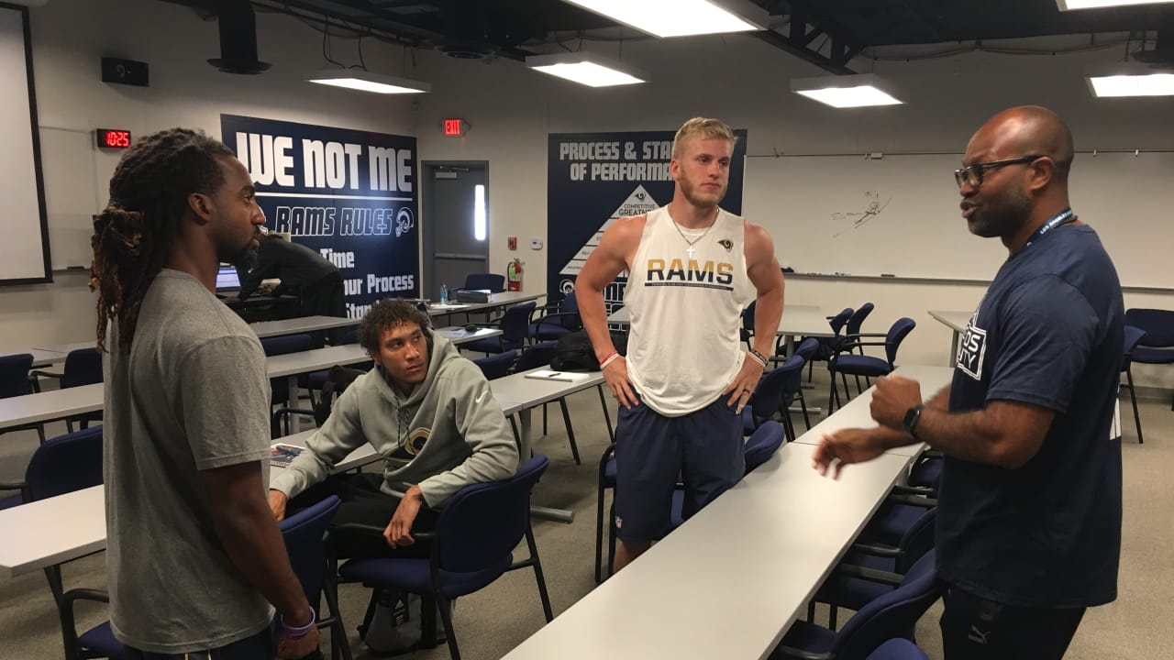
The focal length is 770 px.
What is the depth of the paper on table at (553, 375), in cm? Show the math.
Edges: (526, 373), (588, 378)
Real size ≈ 33.1 cm
Size in pixels = √((588 - 526)² + (378 - 373)²) = 62 px
Distance = focal length · real size / size in pixels = 770 · 33.1 / 62 = 411.1 cm
